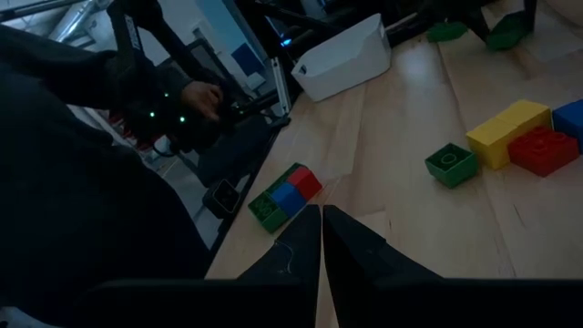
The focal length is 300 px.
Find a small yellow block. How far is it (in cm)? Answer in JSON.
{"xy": [490, 137], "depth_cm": 25.9}
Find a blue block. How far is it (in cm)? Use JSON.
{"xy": [286, 196], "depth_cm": 37.4}
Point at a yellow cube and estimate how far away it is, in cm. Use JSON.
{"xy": [526, 114], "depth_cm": 25.6}
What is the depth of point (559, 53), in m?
0.339
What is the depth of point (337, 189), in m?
0.375
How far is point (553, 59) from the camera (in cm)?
33.7
